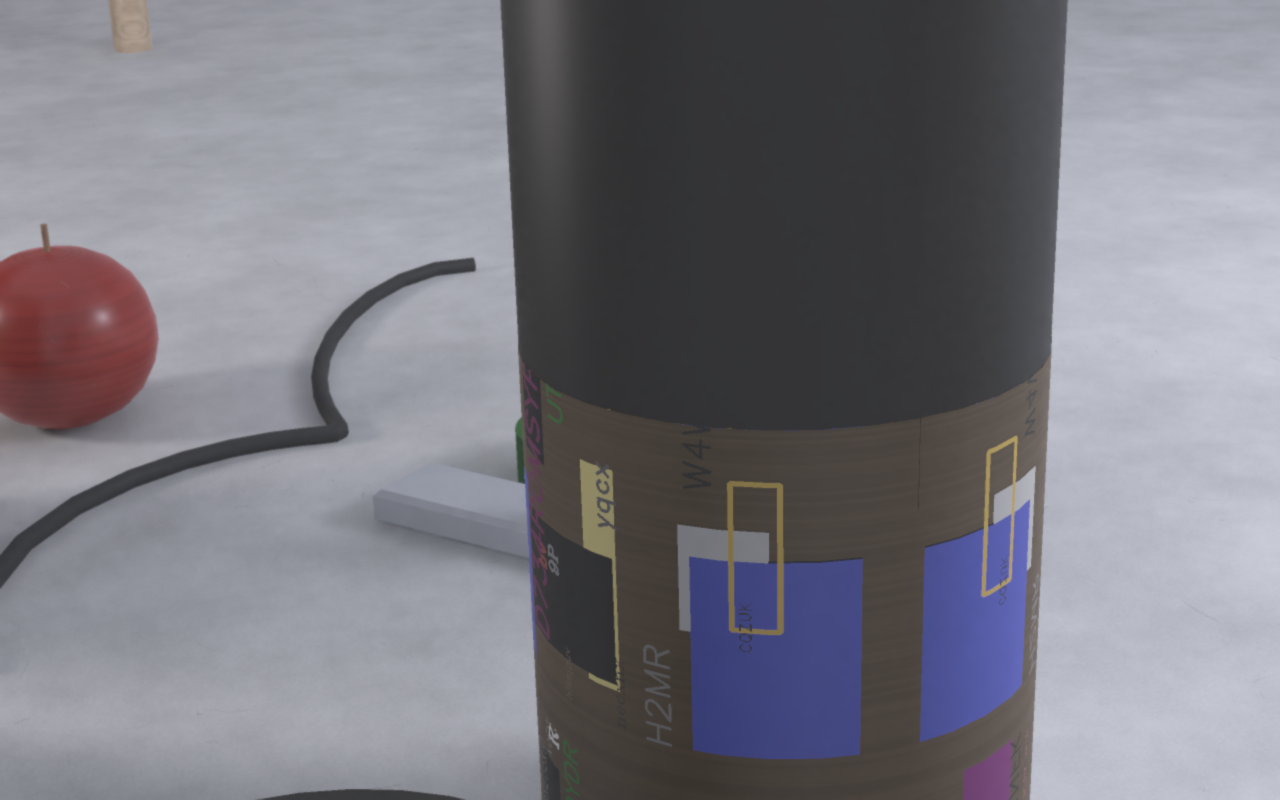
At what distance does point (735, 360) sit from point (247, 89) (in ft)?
3.568

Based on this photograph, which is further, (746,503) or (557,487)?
(557,487)

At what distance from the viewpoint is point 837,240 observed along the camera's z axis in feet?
0.908

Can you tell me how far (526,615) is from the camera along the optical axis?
1.890ft

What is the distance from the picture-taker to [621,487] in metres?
0.300

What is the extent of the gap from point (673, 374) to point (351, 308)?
0.565 meters

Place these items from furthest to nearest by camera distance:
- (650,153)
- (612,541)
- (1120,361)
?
(1120,361)
(612,541)
(650,153)

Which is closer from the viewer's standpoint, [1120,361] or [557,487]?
[557,487]

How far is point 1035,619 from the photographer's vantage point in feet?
1.080

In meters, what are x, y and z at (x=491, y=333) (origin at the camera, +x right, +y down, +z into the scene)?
(-0.062, -0.028, 0.821)

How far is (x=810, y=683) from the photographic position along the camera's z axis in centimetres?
30.1

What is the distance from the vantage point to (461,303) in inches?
33.88

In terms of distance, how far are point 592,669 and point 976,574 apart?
6.3 centimetres

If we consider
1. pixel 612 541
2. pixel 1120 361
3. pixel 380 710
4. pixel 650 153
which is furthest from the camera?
pixel 1120 361

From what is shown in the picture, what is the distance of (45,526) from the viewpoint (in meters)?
0.633

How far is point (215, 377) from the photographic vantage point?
779mm

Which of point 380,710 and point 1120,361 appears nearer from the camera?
point 380,710

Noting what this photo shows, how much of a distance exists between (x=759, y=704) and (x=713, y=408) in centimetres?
4.9

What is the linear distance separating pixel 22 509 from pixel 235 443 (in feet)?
0.251

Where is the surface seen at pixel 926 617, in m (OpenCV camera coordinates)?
(0.044, 0.033, 0.302)

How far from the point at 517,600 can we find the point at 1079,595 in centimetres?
16.6

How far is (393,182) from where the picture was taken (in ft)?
3.500

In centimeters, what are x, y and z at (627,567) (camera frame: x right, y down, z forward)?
(-0.2, 2.6, 30.4)
